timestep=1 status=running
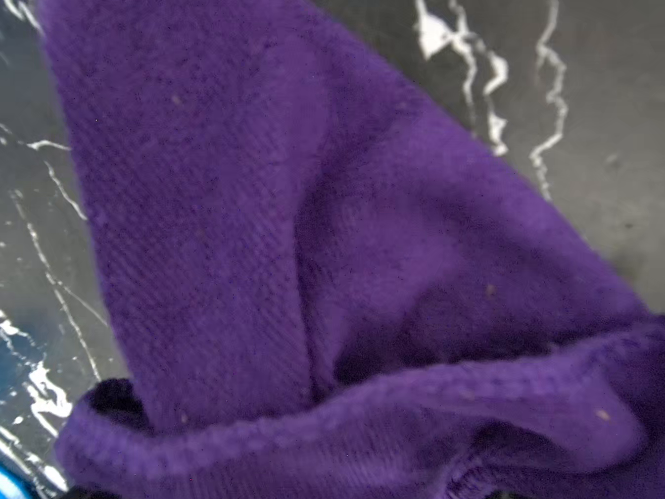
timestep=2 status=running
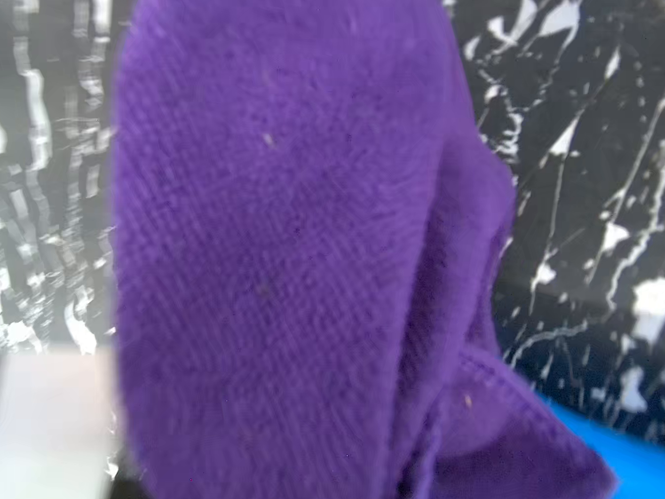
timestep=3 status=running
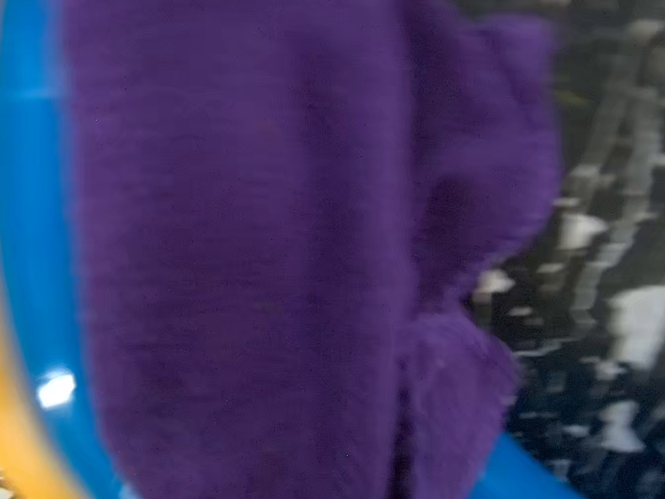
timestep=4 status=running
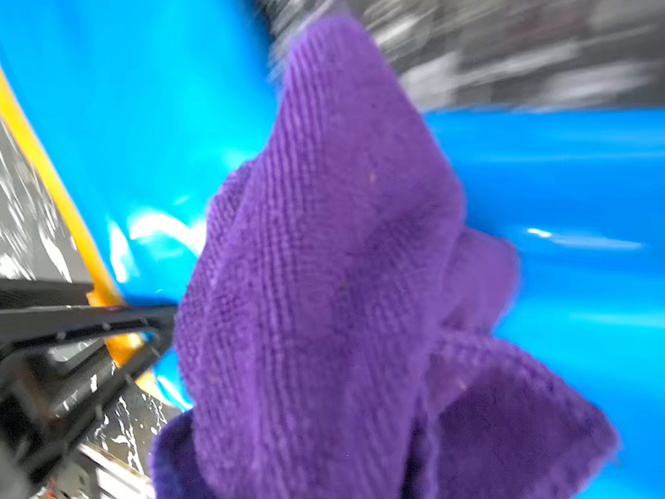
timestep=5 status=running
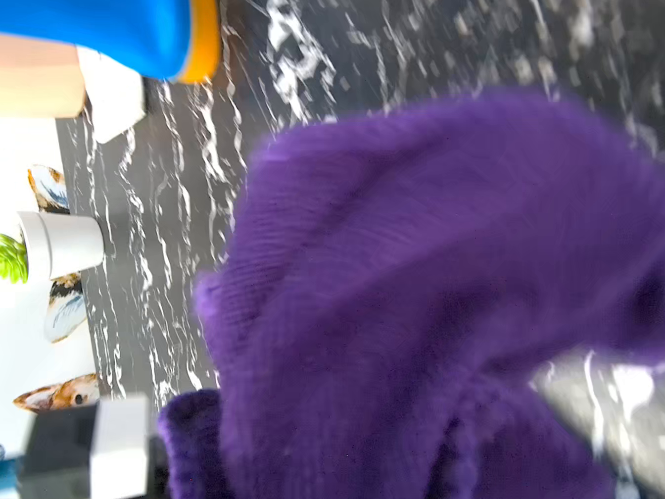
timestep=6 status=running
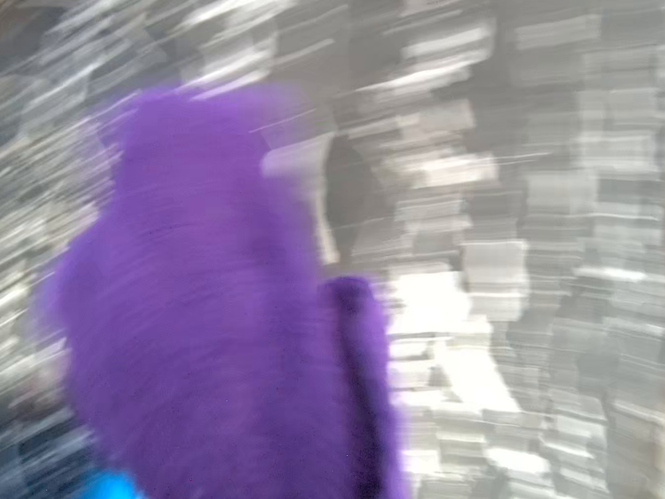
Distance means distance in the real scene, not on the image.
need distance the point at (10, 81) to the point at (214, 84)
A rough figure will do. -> 0.09 meters
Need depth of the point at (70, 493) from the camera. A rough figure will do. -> 0.16 meters
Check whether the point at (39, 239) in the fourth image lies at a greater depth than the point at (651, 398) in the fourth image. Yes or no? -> yes
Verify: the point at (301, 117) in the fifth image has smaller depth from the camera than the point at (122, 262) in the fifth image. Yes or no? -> yes
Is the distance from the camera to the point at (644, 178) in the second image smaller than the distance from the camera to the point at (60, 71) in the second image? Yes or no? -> yes
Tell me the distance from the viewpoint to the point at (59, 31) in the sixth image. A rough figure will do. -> 0.15 meters
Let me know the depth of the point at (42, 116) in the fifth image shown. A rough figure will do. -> 0.42 meters
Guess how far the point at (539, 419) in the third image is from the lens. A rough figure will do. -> 0.09 meters
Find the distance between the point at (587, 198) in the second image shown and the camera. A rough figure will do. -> 0.11 meters
